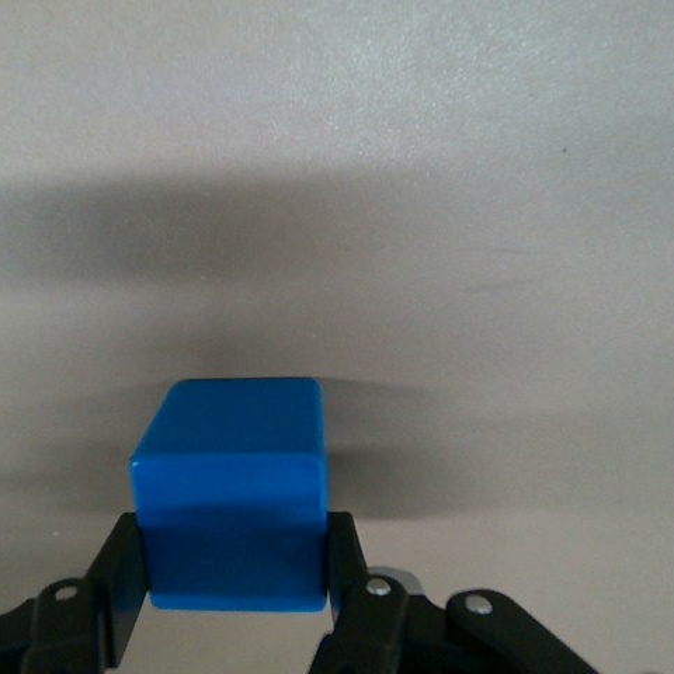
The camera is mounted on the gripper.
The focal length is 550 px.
Q1. I'm about to grab the blue block seen at (229, 464). How wide is it? Tell me briefly.
A1. Somewhere near 4.9 cm.

Q2. How far is the blue block seen at (229, 464) from me, looking through this camera? Tell me briefly.
A2. Estimated at 13.4 cm.

